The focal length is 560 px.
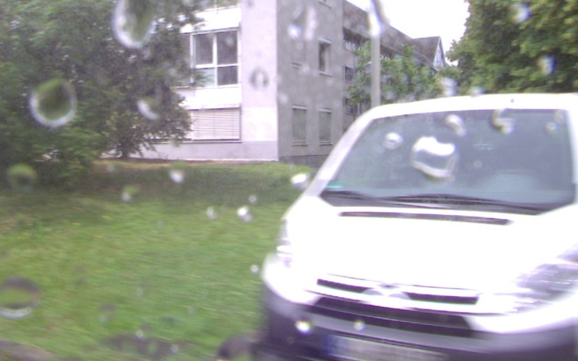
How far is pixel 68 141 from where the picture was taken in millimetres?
8981

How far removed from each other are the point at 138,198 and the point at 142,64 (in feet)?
8.37

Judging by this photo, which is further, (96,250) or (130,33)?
(130,33)

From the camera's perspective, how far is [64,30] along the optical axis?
8165mm

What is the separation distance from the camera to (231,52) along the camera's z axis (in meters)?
25.8

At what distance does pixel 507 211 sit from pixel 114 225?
589 centimetres

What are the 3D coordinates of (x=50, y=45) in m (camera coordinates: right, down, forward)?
(-4.35, -2.37, 9.65)

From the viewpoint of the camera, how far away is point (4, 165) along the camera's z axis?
34.3 feet

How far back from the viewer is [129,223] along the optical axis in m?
7.88

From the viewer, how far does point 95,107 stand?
31.4 feet

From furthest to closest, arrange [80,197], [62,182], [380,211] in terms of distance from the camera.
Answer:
[62,182] → [80,197] → [380,211]

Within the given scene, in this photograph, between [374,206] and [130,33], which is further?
[130,33]

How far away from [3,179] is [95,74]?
2.46m

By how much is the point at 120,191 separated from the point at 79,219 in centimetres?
215

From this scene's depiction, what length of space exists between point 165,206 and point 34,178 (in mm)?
2498

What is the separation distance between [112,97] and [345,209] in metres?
6.80

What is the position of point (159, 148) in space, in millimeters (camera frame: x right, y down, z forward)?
(-5585, -1316, 23414)

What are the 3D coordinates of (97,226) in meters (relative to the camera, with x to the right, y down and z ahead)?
(-2.74, 0.63, 7.74)

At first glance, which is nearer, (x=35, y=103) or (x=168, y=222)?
(x=168, y=222)

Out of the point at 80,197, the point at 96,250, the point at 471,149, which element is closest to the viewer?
the point at 471,149

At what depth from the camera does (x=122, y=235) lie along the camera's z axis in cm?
740

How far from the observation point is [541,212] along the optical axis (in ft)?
10.2

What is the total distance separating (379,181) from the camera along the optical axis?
5058mm
